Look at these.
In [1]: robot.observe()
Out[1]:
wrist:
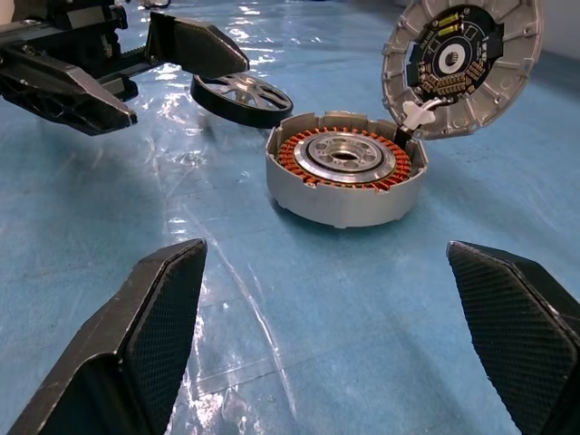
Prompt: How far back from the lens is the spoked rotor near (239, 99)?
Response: 28.7cm

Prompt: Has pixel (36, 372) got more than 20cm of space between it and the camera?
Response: Nope

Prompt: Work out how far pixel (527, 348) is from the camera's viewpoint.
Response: 7.0cm

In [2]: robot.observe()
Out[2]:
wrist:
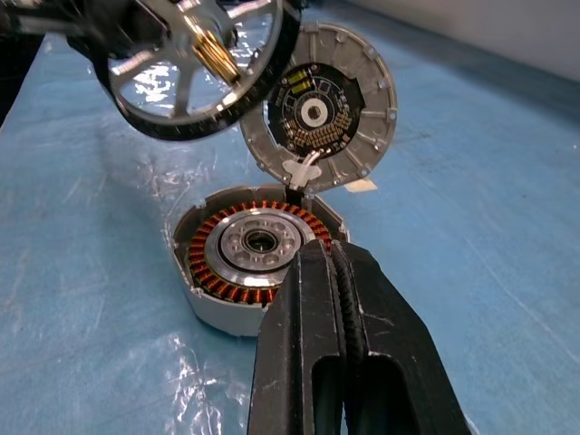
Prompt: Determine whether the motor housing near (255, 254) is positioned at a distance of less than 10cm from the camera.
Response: Nope

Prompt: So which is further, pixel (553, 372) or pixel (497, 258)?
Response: Pixel (497, 258)

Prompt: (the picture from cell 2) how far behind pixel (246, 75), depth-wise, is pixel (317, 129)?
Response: 6.6cm

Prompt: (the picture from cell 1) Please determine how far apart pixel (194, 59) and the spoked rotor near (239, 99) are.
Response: 7.5cm

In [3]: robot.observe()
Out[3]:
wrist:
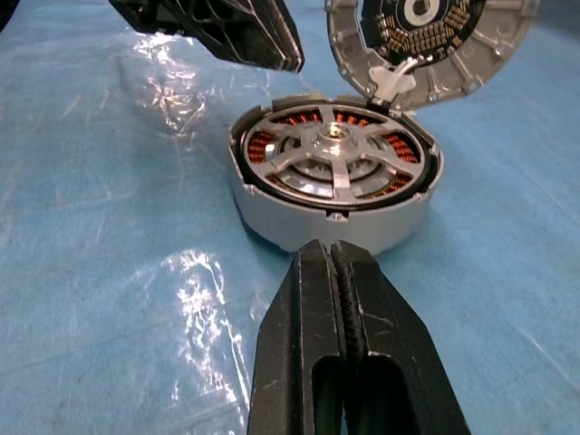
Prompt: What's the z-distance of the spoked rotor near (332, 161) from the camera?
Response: 14.8cm

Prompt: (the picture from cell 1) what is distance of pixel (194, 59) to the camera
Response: 21.4cm

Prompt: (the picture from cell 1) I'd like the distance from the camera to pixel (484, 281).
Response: 8.5cm

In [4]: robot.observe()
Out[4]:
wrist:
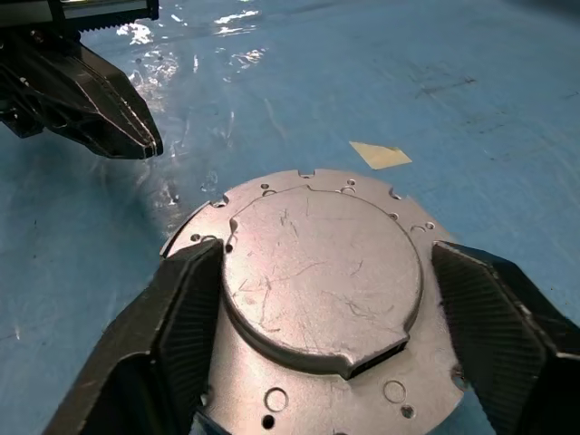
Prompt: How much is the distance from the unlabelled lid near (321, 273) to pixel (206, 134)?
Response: 16.0cm

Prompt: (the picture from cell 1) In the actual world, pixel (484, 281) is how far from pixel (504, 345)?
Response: 1.5cm

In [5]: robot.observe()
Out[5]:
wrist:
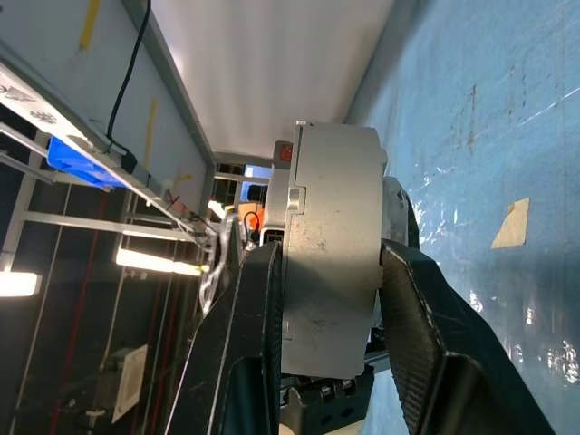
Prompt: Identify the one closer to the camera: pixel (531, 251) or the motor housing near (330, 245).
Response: The motor housing near (330, 245)

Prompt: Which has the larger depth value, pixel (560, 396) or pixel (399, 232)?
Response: Pixel (560, 396)

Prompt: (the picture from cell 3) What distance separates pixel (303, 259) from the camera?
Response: 8.3cm

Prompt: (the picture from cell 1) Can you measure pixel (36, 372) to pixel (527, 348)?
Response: 15.7cm

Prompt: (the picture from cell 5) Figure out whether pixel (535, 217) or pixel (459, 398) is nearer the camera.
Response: Pixel (459, 398)

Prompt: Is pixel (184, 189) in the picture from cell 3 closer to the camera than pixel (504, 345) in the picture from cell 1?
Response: Nope

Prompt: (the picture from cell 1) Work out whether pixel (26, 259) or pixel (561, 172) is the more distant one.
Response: Pixel (561, 172)

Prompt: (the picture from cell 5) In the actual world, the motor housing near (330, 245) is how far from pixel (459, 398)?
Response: 4.2cm

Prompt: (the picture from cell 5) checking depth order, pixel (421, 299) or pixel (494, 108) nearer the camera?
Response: Pixel (421, 299)

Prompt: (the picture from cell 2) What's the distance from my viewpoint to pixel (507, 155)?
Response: 34.3cm

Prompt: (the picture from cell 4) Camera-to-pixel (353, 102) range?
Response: 24.8cm

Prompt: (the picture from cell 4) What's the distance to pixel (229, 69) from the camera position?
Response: 28.3cm

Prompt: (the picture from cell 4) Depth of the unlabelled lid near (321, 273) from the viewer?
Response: 9.2cm

